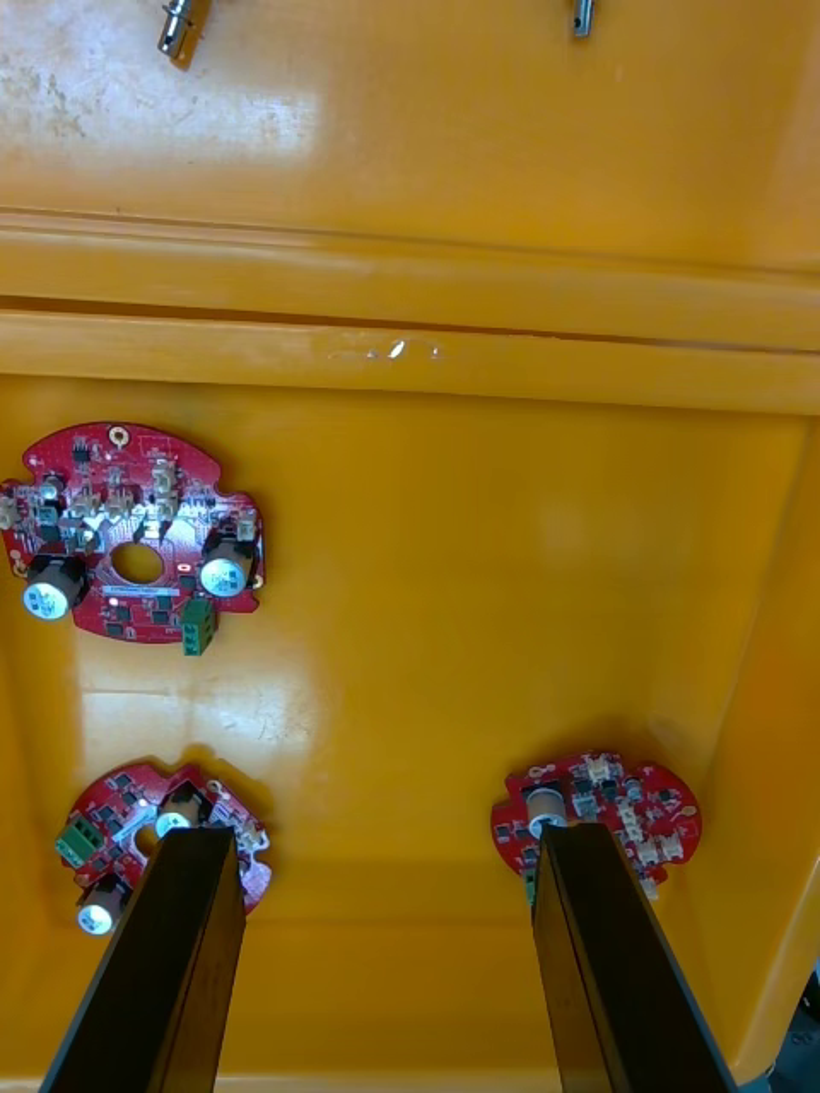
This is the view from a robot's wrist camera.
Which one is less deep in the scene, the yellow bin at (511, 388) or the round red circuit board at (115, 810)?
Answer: The yellow bin
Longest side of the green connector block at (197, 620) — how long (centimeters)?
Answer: Approx. 2 cm
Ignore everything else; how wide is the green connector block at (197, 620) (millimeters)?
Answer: Approx. 13 mm
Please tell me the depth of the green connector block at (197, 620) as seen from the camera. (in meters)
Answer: Approx. 0.24 m
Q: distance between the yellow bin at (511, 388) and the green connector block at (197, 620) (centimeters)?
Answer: Approx. 14 cm
